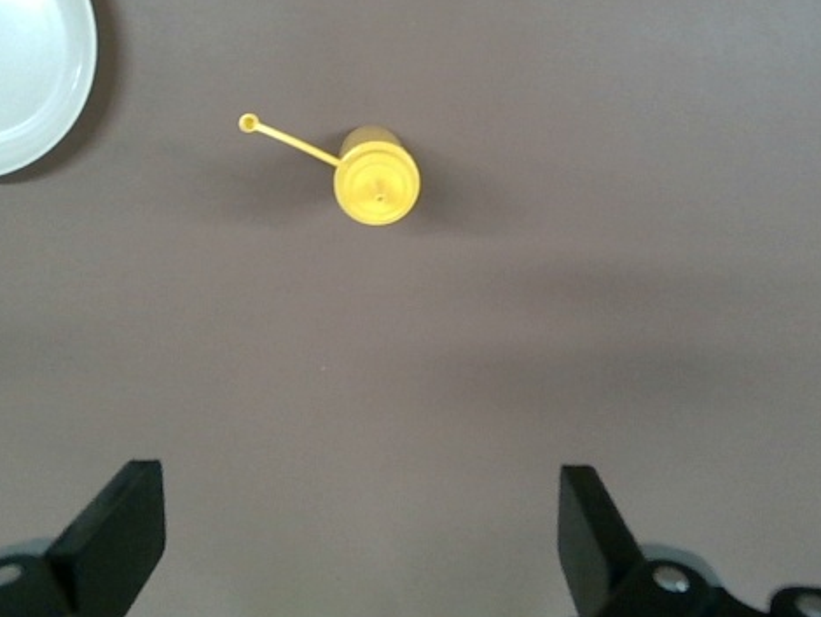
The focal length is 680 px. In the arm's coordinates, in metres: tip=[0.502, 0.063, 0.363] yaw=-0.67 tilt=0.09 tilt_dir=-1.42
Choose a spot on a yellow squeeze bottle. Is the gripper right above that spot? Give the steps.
Yellow squeeze bottle: pixel (376, 180)
Where the gripper would land: (359, 226)
Offset right in the picture ~ 0.010 m
Offset up in the picture ~ 0.050 m
Picture right, in the arm's axes = (cos(yaw), sin(yaw)) = (cos(-0.67), sin(-0.67)) = (0.784, -0.621)
Picture up, in the arm's axes = (-sin(yaw), cos(yaw)) = (0.621, 0.784)
Move = offset right * picture right + offset up * picture up = 0.010 * (0.784, -0.621) + 0.050 * (0.621, 0.784) = (0.039, 0.033) m
Goal = tip + move = (0.502, 0.063) + (0.039, 0.033) = (0.541, 0.096) m
Distance to move = sqrt(0.039**2 + 0.033**2) = 0.051 m
Lined up (within 0.02 m)? 0.051 >= 0.02, so no
